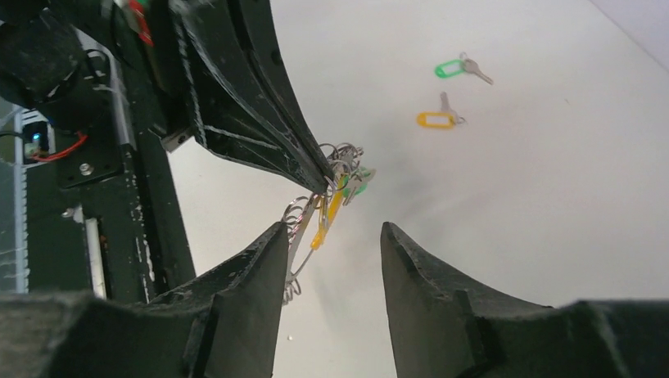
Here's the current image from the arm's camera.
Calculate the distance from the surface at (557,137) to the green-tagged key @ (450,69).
0.17 metres.

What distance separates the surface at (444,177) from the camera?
0.42 metres.

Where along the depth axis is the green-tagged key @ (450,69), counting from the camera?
0.50 metres.

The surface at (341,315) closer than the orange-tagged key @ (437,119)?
Yes.

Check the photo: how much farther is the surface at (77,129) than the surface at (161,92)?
0.24 metres.

